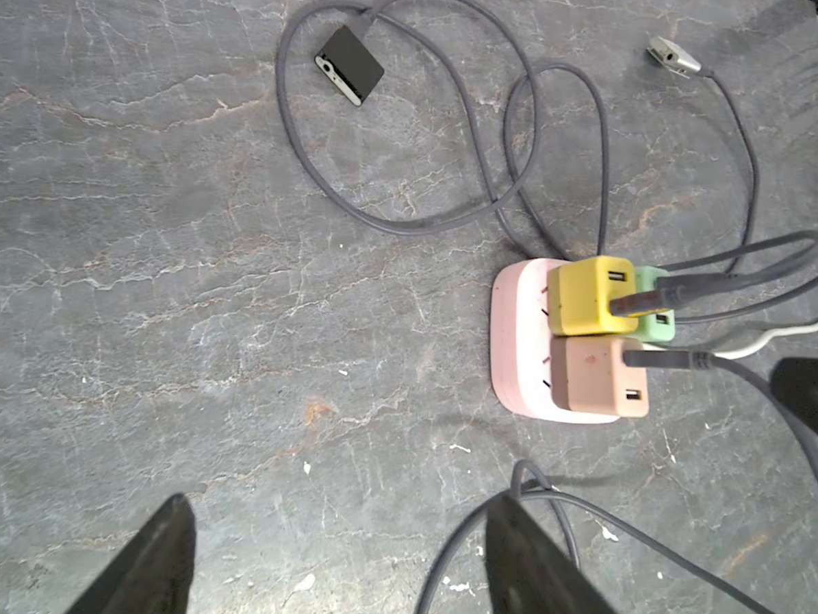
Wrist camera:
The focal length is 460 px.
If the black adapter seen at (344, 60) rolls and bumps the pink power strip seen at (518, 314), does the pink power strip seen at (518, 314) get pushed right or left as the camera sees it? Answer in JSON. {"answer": "right"}
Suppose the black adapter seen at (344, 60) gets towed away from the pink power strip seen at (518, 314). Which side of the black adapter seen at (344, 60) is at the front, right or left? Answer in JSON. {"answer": "left"}
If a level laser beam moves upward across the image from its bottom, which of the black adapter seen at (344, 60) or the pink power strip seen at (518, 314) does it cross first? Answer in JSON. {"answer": "the pink power strip"}
